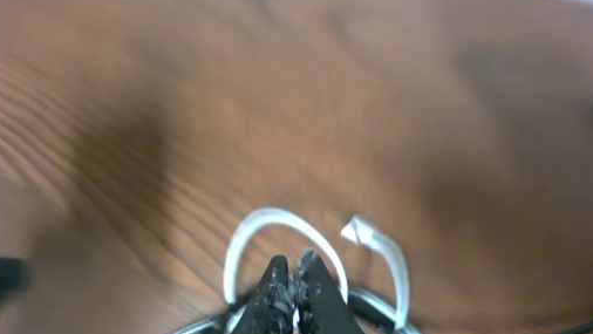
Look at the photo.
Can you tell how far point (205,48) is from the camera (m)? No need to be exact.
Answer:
0.33 metres
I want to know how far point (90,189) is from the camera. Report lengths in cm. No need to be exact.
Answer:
29 centimetres
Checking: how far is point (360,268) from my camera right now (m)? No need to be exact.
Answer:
0.25 metres
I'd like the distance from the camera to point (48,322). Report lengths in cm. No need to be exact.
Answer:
26 centimetres
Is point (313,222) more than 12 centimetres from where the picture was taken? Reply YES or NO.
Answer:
YES
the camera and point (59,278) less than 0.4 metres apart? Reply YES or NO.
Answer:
YES
